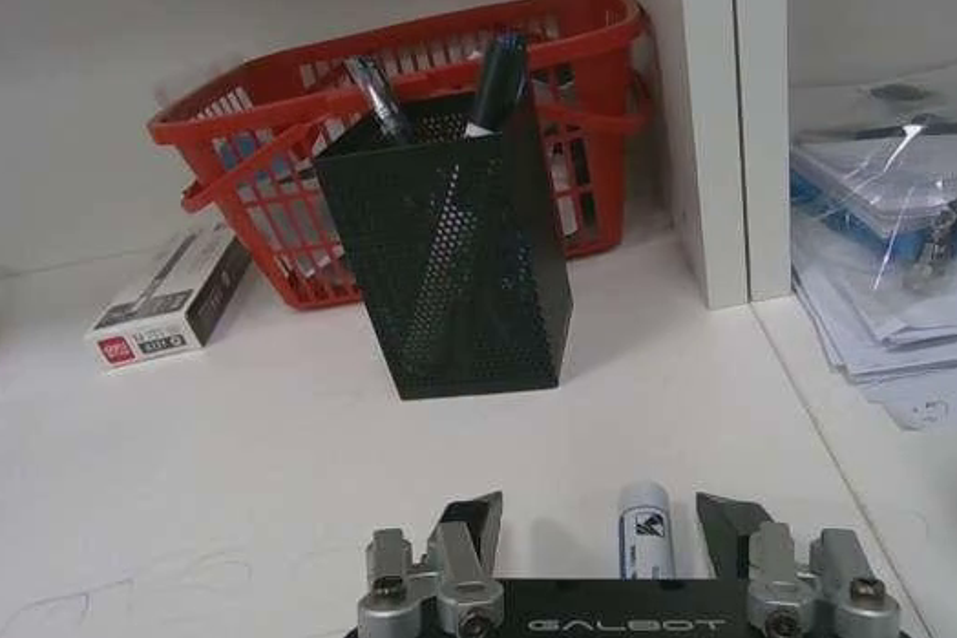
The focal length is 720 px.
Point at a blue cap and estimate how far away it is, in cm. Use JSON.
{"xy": [643, 496], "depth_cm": 22.5}
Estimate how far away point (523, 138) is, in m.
0.277
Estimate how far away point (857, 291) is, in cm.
29.6
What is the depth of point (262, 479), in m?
0.289
